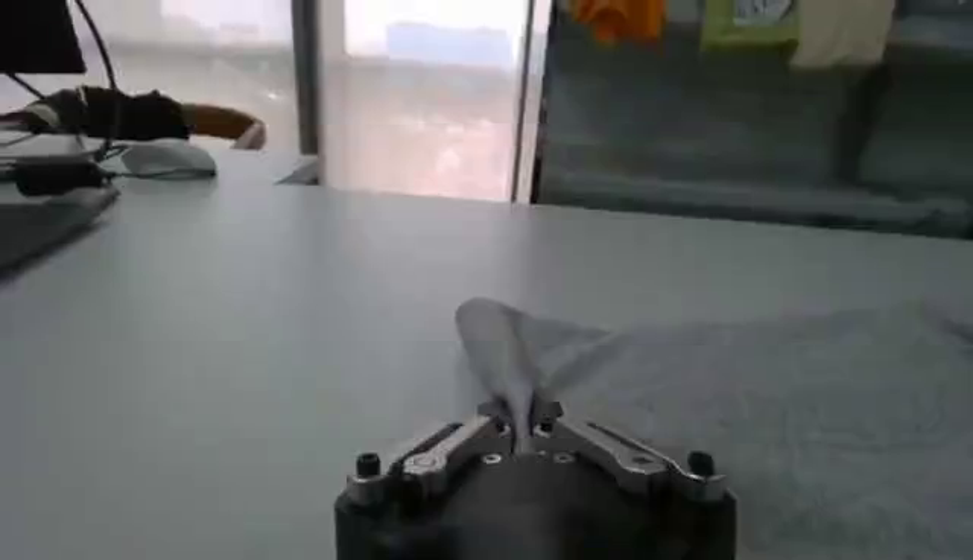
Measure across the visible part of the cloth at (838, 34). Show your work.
Physical span: about 18.8 cm
Opposite edges: (798, 34), (888, 34)
Span in the image = 888 - 798 = 90 px
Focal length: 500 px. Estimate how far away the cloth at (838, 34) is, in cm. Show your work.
Depth = focal length * physical span / span in the image = 500 * 18.8 / 90 = 104.4 cm
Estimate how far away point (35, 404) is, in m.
0.218
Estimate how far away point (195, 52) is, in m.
1.625
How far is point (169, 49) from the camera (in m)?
1.623
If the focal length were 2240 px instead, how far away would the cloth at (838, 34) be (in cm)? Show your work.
Depth = focal length * physical span / span in the image = 2240 * 18.8 / 90 = 467.9 cm
